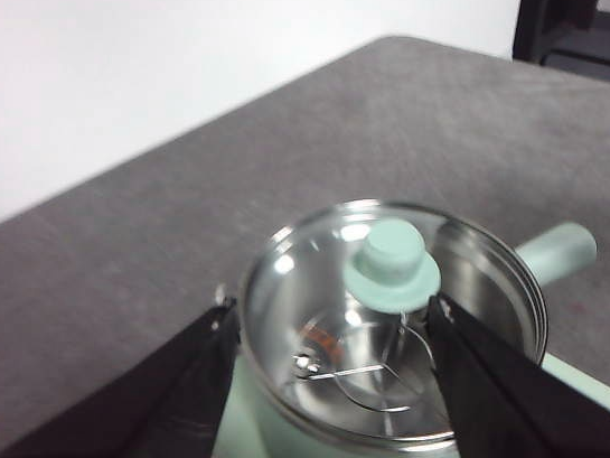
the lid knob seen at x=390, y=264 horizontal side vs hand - Right
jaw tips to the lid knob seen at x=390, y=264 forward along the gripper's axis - 100mm
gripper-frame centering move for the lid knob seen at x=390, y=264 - Right by 26mm and down by 47mm
